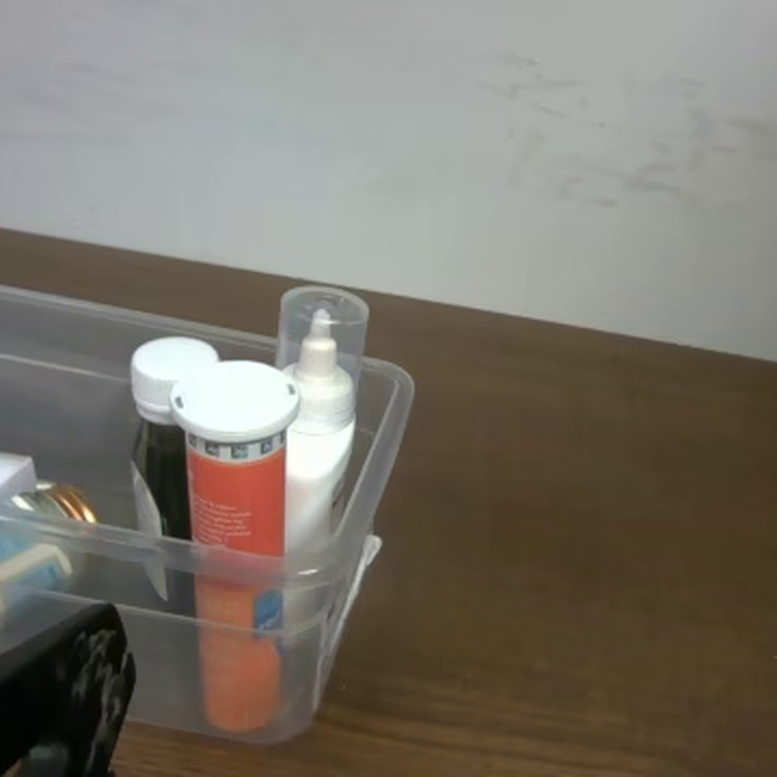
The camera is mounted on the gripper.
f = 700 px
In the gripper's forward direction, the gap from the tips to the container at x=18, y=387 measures 8.8 in.
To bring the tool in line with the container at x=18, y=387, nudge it left.
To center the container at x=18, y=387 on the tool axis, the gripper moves 8.3 in to the left and 2.6 in down.
